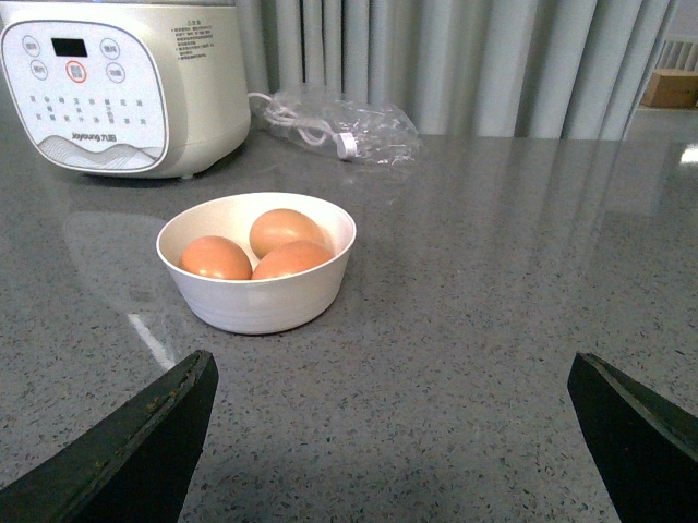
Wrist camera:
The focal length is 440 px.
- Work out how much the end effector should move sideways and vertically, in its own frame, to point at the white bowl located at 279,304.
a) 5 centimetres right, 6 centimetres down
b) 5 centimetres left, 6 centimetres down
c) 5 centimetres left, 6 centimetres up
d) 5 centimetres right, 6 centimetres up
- b)
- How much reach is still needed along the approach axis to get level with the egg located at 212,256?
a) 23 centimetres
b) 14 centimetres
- b)
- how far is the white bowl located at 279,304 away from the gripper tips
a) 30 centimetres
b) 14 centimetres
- b)
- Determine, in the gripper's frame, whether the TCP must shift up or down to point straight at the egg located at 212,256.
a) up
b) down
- b)
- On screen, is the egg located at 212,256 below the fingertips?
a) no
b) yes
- a)
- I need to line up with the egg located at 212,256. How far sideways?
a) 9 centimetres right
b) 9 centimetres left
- b)
